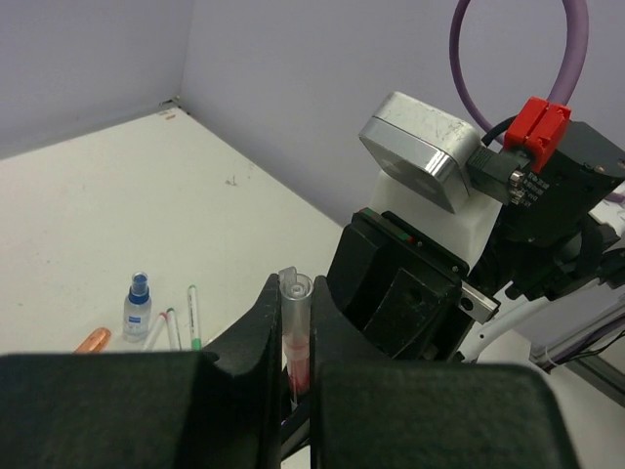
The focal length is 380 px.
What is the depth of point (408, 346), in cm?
16.7
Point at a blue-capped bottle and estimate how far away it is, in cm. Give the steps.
Pixel: (138, 305)
Endpoints: (124, 306), (150, 307)
Size in pixels = √((150 − 124)² + (307 − 306)²) = 26 px
Actual size ≈ 3.0 cm
Distance = focal length × actual size ÷ size in pixels = 380 × 3.0 ÷ 26 = 43.8 cm
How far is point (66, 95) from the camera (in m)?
0.699
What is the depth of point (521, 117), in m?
0.133
